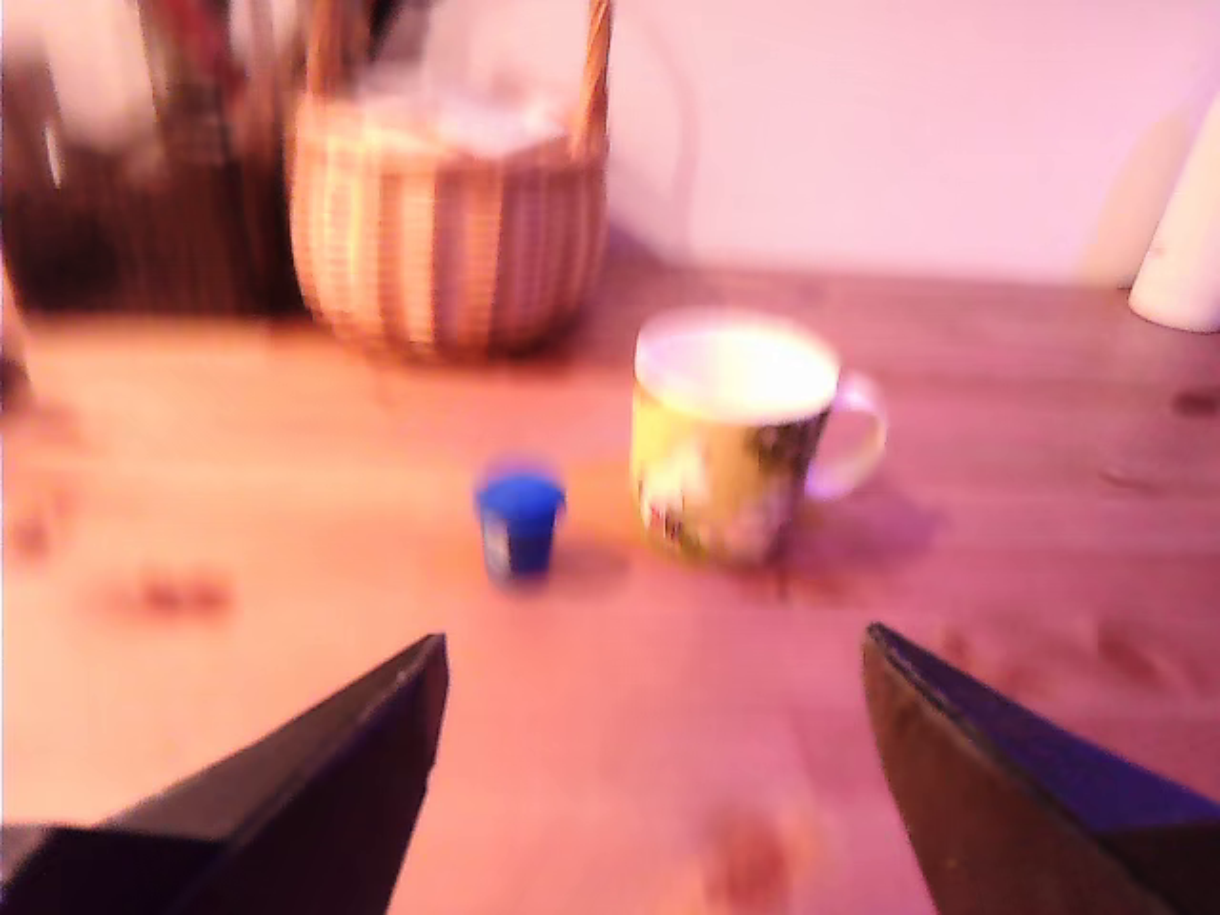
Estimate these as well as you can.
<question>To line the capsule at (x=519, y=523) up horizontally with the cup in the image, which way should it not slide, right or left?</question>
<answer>Left.</answer>
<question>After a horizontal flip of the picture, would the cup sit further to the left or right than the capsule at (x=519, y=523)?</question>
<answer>Left.</answer>
